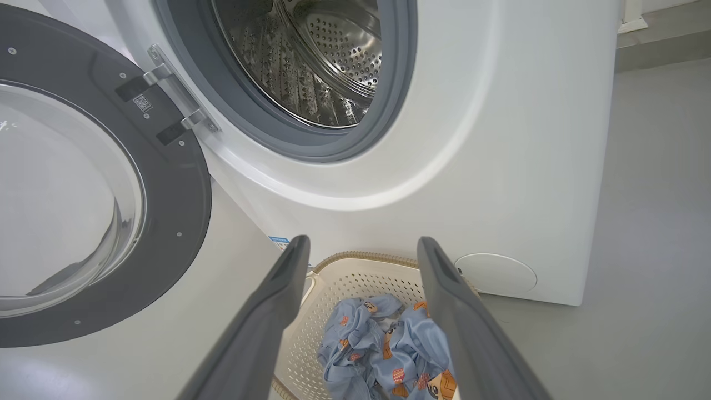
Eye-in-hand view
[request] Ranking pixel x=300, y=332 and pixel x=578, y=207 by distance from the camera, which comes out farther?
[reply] pixel x=300, y=332
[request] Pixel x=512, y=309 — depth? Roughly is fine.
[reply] 42 centimeters
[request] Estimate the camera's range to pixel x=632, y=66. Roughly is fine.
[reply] 66 centimeters
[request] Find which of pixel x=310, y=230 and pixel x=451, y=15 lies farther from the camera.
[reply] pixel x=310, y=230
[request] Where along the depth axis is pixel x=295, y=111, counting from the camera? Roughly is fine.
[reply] 45 centimeters
